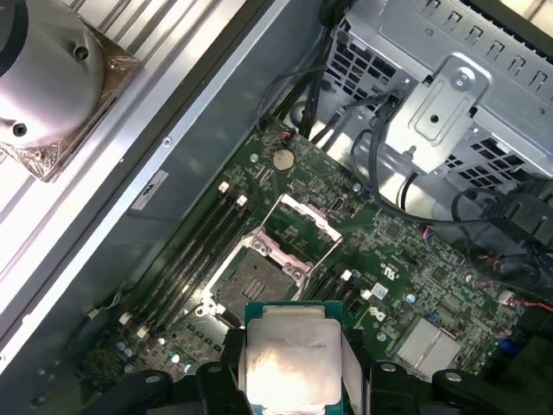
Input: Compared with the cpu at column 293, row 364, is the point at column 501, row 244 farther from the camera?
Output: yes
Input: Estimate how far from the lens the point at column 420, row 112 is. (in meters) Use a full sentence.
Output: From the viewpoint of this photo, the point at column 420, row 112 is 0.247 meters away.
Input: What's the camera's distance to the point at column 281, row 194 in meters? Use a full sentence.
Output: Relative to the camera, the point at column 281, row 194 sits at a depth of 0.325 meters.
